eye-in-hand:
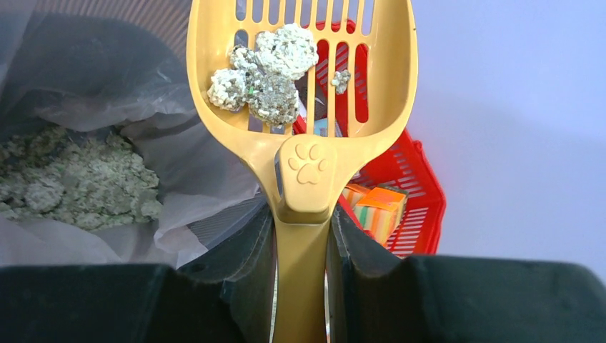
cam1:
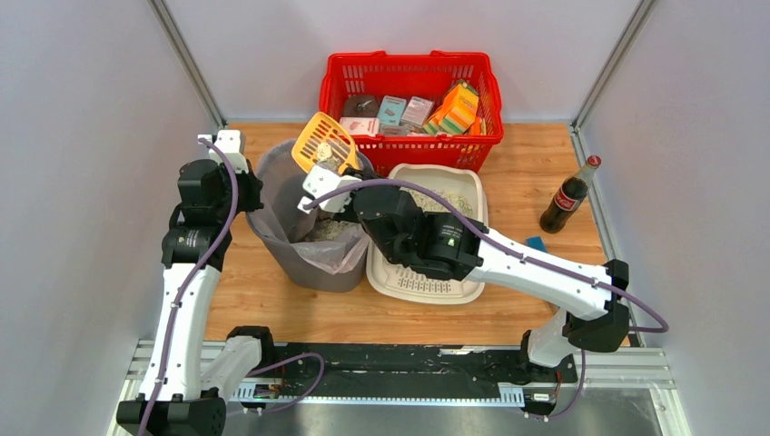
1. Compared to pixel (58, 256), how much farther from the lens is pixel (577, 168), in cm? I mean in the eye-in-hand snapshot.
From the viewpoint, pixel (577, 168) is farther than pixel (58, 256) by approximately 36.2 centimeters.
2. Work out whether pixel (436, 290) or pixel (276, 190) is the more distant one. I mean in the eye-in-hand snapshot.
Depth comparison of pixel (436, 290) and pixel (276, 190): the farther is pixel (276, 190).
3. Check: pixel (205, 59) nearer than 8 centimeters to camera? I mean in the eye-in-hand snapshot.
no
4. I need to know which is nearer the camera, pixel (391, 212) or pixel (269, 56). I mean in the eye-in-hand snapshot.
Between pixel (391, 212) and pixel (269, 56), the one that comes first in depth is pixel (269, 56).
